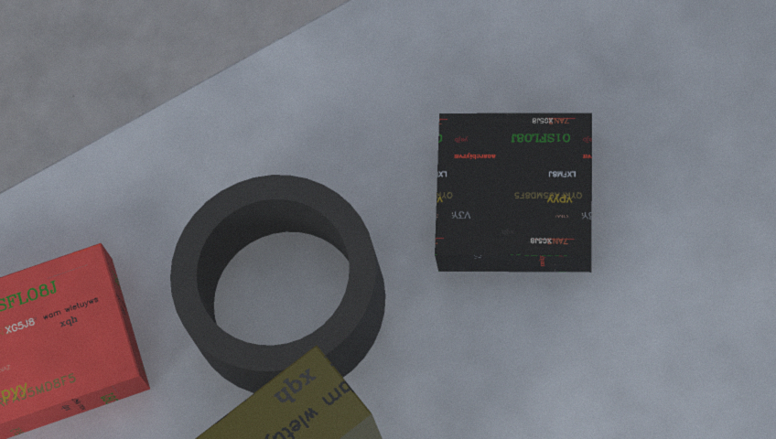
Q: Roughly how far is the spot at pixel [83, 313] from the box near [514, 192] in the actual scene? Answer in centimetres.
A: 22.6cm
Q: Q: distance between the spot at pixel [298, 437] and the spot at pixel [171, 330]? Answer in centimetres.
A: 22.4cm
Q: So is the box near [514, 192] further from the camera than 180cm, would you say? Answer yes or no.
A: no
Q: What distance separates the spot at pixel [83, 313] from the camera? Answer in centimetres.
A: 98.4cm
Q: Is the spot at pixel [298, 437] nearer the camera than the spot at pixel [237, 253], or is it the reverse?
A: the spot at pixel [298, 437]
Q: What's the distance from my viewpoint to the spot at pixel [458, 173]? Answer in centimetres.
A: 99.0cm
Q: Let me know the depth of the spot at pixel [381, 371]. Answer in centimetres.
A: 98.6cm
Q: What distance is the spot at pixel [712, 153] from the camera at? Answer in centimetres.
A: 100.9cm
